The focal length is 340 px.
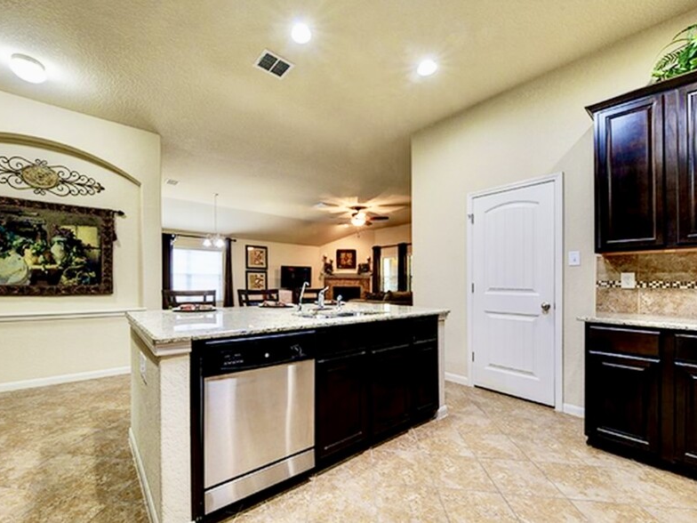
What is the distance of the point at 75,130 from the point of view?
350 centimetres

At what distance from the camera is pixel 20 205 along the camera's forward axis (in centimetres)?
325

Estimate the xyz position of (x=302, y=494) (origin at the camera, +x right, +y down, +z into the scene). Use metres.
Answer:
(-0.25, 1.23, 1.80)

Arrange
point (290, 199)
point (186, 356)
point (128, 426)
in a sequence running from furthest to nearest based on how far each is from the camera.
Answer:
1. point (290, 199)
2. point (128, 426)
3. point (186, 356)

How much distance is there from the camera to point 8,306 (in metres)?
3.22

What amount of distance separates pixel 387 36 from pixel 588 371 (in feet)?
9.16

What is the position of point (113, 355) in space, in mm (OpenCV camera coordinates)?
(-2793, 1108, 3815)

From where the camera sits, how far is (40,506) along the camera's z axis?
1583 mm

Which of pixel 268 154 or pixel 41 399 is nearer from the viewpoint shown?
pixel 41 399

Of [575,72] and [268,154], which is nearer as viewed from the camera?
[575,72]

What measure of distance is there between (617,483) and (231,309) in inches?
103

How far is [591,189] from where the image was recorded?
3010 millimetres

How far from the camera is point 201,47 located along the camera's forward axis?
2.65 m

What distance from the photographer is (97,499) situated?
166 centimetres

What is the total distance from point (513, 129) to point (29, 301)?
5.26 m

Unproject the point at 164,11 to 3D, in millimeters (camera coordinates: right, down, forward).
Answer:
(-1283, -1741, 2272)

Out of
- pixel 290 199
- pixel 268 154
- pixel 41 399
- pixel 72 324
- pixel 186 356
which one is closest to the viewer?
pixel 186 356

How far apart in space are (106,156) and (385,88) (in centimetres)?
321

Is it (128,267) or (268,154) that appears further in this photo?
(268,154)

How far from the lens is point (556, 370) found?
10.3 ft

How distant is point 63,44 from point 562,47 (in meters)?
3.97

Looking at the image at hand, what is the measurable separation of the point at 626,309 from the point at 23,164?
18.7 ft

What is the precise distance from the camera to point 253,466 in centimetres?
169
